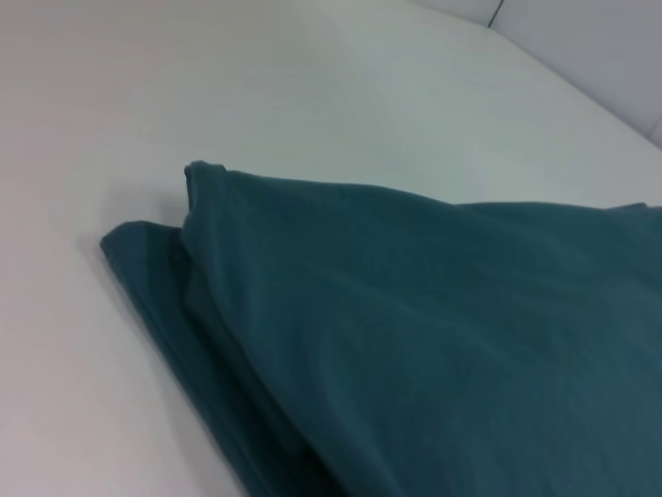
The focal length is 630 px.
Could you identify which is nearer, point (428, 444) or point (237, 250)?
point (428, 444)

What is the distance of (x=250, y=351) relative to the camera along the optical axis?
25.0cm

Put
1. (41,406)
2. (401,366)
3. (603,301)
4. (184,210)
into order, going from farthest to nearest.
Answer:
1. (603,301)
2. (184,210)
3. (401,366)
4. (41,406)

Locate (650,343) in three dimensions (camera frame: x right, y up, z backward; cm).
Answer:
(21.0, -5.9, -41.1)

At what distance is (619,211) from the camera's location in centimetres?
57.7

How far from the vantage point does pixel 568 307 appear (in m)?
0.402

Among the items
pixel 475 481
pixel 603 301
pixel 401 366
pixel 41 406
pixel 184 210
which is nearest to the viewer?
pixel 41 406

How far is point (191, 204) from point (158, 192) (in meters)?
0.035

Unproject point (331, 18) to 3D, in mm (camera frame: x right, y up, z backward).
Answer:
(9, 292, -790)

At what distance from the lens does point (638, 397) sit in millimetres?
354

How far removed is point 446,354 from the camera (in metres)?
0.308

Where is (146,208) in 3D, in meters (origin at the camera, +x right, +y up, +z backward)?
(-0.089, 0.022, -0.318)

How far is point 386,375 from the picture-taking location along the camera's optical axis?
27.5 cm

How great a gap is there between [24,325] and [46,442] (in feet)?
0.169

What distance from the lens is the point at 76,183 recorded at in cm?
31.3

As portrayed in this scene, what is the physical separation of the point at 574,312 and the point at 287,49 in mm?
377

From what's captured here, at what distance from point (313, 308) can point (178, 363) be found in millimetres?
71

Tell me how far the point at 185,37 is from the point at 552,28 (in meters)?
0.789

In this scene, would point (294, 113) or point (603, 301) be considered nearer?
point (603, 301)

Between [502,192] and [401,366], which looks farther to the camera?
[502,192]

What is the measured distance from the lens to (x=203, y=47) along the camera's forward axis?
0.533m

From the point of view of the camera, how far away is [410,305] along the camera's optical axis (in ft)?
1.079

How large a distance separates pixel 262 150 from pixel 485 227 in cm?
16.0
